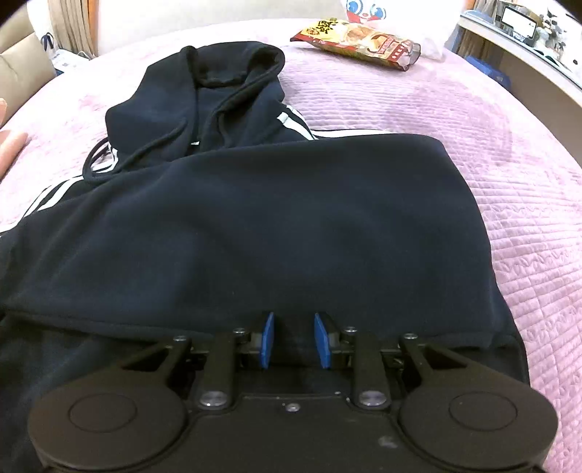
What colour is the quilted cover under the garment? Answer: The quilted cover is pale pink.
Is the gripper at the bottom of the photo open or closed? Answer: The gripper is open, with a gap between its blue-tipped fingers.
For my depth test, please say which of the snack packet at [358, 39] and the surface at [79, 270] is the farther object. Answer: The snack packet at [358, 39]
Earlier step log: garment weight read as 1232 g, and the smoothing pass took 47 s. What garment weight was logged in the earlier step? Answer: 1232 g
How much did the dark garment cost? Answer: The photo can't show what the garment cost, so I can't tell.
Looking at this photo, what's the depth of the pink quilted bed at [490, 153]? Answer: 0.294 m
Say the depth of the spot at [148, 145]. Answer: 0.231 m
